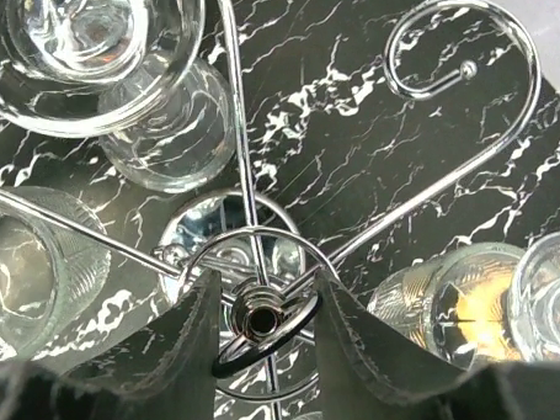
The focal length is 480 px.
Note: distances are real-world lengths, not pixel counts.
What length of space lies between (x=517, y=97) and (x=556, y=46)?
0.207 feet

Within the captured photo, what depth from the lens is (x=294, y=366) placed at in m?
0.47

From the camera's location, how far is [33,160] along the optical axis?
47.2cm

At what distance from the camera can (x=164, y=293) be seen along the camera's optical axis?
46.9cm

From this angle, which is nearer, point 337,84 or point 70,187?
point 70,187

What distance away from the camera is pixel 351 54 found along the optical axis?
1.730 feet

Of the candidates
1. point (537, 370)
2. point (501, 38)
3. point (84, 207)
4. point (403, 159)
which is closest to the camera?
point (537, 370)

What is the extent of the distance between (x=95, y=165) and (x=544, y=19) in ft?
1.59

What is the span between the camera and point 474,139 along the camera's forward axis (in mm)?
530

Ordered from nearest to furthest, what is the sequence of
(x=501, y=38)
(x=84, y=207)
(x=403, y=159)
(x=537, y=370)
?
(x=537, y=370) < (x=84, y=207) < (x=403, y=159) < (x=501, y=38)

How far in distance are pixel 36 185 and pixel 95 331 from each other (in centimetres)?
15.4

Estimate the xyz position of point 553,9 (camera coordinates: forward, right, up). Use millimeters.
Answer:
(487, 276, 202)

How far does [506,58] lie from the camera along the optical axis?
549mm

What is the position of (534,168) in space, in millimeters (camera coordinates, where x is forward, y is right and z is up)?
(534, 282, 46)

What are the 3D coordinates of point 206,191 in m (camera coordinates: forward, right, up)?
(0.487, -0.074, 0.019)

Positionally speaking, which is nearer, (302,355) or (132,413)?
(132,413)

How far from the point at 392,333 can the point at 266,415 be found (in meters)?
0.41

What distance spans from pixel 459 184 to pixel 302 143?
17.6 centimetres

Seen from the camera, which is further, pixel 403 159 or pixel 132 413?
pixel 403 159

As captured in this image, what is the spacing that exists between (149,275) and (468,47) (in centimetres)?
42.7

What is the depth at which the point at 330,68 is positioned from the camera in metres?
0.52

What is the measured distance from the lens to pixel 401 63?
0.53 meters

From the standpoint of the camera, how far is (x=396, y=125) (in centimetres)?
52.2
